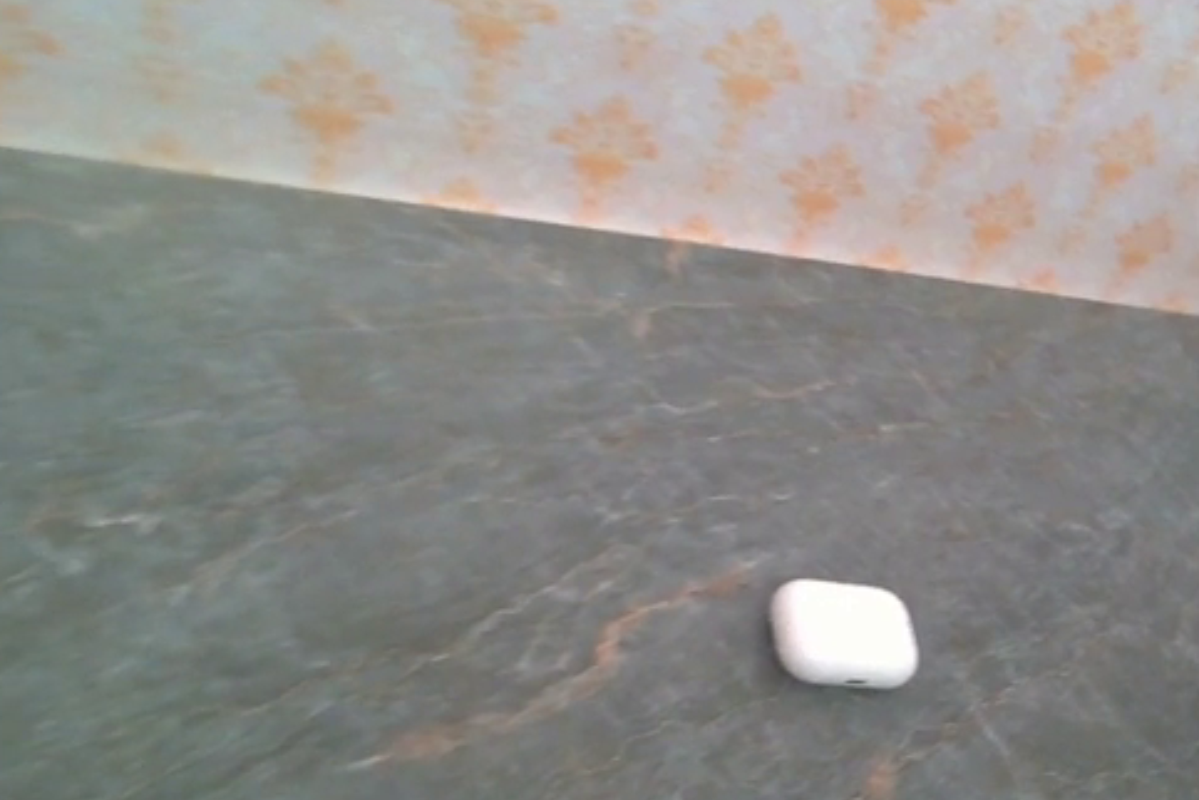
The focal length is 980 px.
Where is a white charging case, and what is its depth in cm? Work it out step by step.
Location: (842, 637)
Endpoints: (844, 585), (844, 684)
Size in pixels = 684 - 585 = 99 px
Actual size ≈ 4.0 cm
Distance from the camera = focal length · actual size / size in pixels = 980 · 4.0 / 99 = 39.6 cm
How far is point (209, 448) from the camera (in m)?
0.360
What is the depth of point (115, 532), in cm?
32.4
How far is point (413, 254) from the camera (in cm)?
47.9
